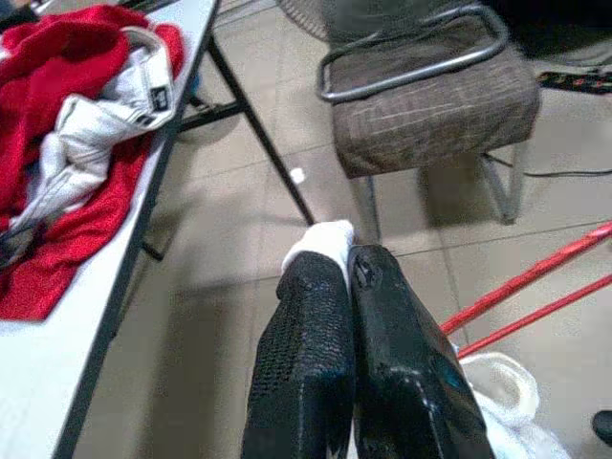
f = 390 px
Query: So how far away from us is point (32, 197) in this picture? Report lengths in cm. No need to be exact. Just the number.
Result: 39
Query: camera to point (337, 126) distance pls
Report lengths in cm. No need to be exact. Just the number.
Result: 83
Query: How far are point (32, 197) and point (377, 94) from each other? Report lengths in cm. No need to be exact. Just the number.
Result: 68
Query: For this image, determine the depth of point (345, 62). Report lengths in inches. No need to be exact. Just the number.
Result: 39
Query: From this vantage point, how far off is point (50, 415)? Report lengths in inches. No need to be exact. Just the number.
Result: 11
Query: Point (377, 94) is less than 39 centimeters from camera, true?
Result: No
